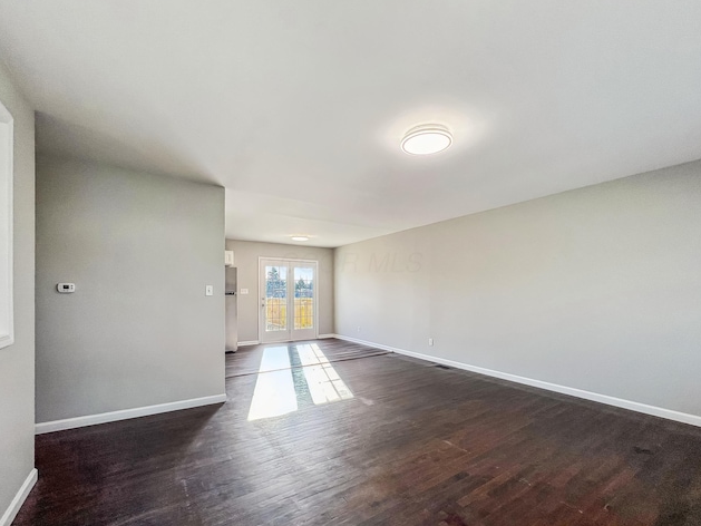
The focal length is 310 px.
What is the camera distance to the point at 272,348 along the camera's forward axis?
694 centimetres

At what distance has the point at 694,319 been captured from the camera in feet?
9.90

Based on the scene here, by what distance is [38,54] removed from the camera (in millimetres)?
1650

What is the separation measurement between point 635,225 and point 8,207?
5.35m

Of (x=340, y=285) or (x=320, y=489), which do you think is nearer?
(x=320, y=489)

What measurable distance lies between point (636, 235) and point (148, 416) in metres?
5.54

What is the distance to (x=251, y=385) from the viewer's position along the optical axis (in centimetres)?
429

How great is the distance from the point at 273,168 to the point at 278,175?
0.59 feet

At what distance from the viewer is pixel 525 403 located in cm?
353

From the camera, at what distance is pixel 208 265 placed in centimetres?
359

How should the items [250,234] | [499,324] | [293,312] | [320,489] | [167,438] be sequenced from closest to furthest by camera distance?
[320,489] < [167,438] < [499,324] < [250,234] < [293,312]

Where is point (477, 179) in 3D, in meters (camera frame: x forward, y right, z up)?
(3.50, 1.45, 0.95)

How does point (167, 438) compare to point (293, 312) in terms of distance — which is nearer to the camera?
point (167, 438)

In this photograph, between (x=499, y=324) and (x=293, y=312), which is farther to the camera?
(x=293, y=312)

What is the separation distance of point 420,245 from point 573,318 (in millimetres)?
2791

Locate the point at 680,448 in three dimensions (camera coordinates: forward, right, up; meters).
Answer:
(2.55, 2.73, -1.54)

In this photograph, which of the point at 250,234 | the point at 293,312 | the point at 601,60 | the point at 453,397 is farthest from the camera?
the point at 293,312

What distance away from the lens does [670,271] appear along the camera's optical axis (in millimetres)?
3156

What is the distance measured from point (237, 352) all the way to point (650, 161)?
274 inches

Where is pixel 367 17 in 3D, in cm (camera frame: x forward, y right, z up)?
(141, 8, 113)

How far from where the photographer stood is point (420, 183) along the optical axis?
11.9ft

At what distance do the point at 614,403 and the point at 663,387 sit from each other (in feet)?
1.63

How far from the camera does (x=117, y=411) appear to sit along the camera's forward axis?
3071 mm
